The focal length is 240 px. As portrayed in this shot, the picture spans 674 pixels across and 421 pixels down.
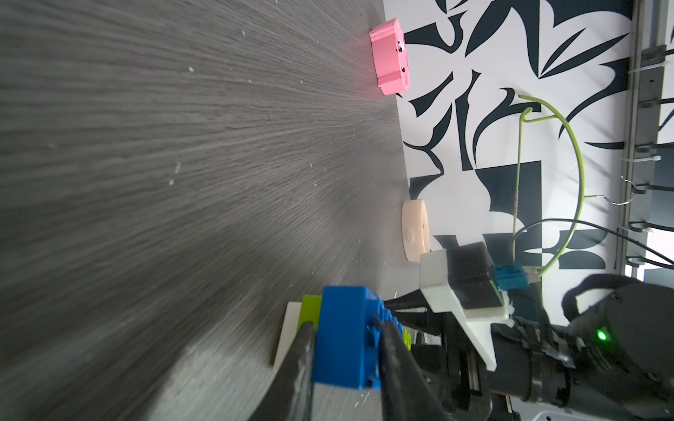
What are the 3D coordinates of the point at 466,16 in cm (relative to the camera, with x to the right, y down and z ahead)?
(26.7, -37.8, 51.0)

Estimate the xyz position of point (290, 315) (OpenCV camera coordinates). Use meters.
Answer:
(-0.030, 0.061, 0.134)

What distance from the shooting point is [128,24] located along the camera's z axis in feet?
0.251

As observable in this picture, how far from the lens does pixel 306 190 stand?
16.5cm

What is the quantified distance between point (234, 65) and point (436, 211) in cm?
62.0

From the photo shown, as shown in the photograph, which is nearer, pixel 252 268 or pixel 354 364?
pixel 354 364

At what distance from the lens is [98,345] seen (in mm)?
64

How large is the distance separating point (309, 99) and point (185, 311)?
0.486 feet

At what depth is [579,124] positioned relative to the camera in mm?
488

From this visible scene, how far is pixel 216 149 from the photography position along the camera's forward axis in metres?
0.102

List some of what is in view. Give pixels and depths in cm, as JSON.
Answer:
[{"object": "pale round disc", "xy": [414, 229], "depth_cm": 45.7}, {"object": "green brick", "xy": [309, 308], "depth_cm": 9.2}]

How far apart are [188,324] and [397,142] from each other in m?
0.491

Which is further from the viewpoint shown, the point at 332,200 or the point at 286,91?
the point at 332,200

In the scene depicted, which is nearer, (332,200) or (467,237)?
(332,200)

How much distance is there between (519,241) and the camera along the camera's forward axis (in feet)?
1.936

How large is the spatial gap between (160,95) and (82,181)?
37mm

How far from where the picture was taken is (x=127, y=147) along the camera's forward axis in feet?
0.241

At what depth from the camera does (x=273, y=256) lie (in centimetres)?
12.9
